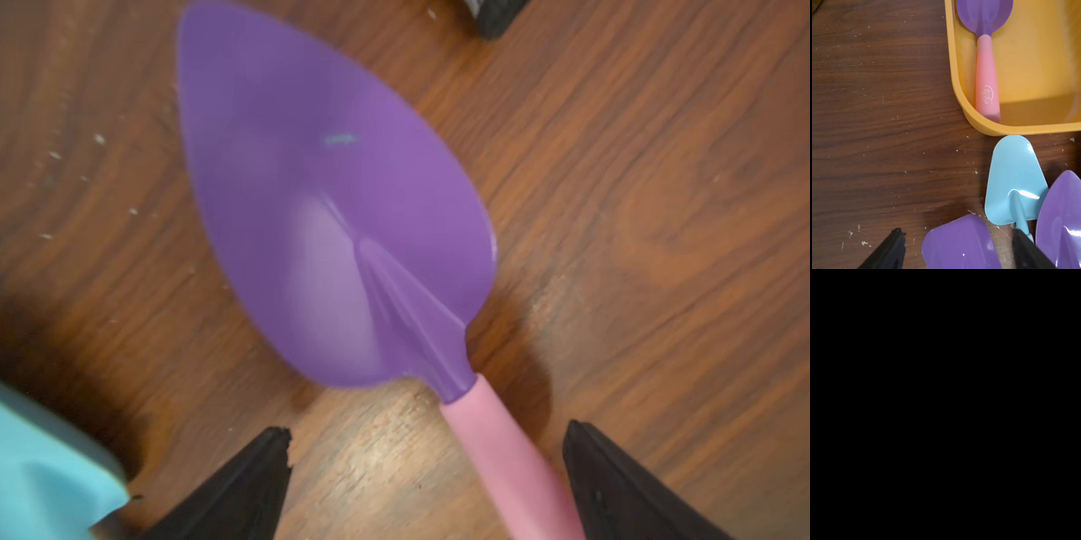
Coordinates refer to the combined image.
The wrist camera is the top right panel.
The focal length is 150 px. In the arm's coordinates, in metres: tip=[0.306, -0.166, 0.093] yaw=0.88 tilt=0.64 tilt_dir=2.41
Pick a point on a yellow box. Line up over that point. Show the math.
Yellow box: at (1043, 127)
Spot straight below the gripper: (953, 199)
Gap right in the image ≈ 0.070 m
Gap up in the image ≈ 0.063 m
Image right, in the arm's axes = (cos(yaw), sin(yaw)) = (cos(0.88), sin(0.88)) = (0.637, 0.771)
Image up, in the arm's axes = (-sin(yaw), cos(yaw)) = (-0.771, 0.637)
Move = gap right × image right + gap up × image up = 0.070 × (0.637, 0.771) + 0.063 × (-0.771, 0.637) = (-0.004, 0.094) m
Goal = tip + move = (0.306, -0.166) + (-0.004, 0.094) = (0.302, -0.072) m
Length of the move = √((-0.004)² + 0.094²) = 0.094 m
Lined up before the move (within 0.02 m)? 0.094 ≥ 0.02, so no
